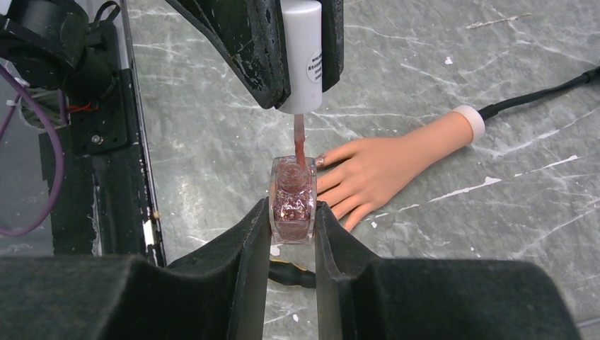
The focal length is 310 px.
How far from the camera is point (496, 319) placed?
2.9cm

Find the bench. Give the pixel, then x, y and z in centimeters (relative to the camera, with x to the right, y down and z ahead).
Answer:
(439, 64), at (19.1, -14.9, 43.6)

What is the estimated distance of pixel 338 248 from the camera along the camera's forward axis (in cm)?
8.8

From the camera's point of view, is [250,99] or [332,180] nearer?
[332,180]

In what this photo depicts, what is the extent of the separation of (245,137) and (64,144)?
9.38 inches

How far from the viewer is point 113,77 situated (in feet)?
1.355

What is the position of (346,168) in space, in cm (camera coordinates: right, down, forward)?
(4.8, -0.1, 36.6)

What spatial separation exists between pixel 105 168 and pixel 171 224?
0.385 ft

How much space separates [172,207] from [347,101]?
26.7cm

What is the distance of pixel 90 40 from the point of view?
42.9 cm

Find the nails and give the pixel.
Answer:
[320,162]

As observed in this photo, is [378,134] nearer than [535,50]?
Yes

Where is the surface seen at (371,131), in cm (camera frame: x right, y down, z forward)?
(8.7, -5.0, 40.9)

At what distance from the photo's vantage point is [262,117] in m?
0.414

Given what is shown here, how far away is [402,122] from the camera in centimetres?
41.2

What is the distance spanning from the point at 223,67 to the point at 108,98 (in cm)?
15.9

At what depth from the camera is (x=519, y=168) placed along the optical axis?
0.397 meters

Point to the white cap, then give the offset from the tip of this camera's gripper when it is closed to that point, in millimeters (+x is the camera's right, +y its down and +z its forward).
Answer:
(302, 42), offset (5, -53, -66)

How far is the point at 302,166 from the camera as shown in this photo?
0.445ft

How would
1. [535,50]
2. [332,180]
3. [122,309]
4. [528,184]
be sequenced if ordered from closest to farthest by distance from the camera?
[122,309] < [332,180] < [528,184] < [535,50]

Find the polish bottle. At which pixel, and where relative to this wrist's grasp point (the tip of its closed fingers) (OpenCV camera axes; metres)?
(292, 188), offset (0.000, -0.010, -0.017)
